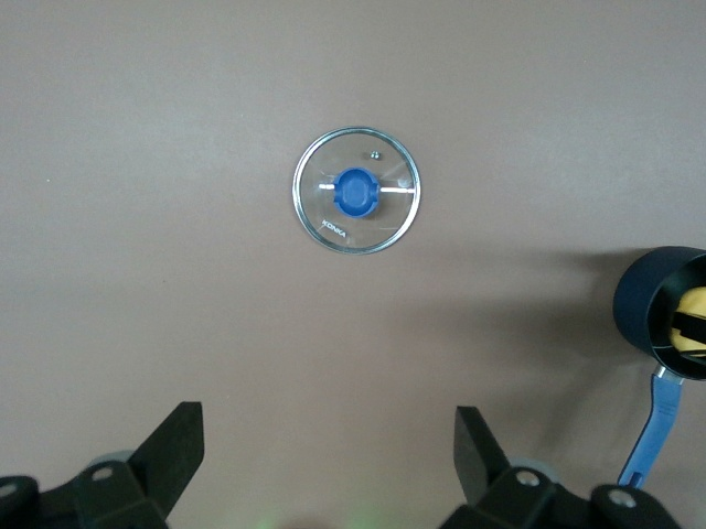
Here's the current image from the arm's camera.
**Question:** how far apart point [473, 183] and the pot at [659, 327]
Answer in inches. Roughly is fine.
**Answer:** Estimated: 12 inches.

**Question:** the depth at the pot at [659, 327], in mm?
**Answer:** The pot at [659, 327] sits about 573 millimetres away.

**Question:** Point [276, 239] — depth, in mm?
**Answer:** Close to 599 millimetres.

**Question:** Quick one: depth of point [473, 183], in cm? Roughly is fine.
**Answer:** Estimated at 58 centimetres.

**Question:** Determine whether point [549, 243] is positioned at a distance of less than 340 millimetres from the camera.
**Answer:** nope

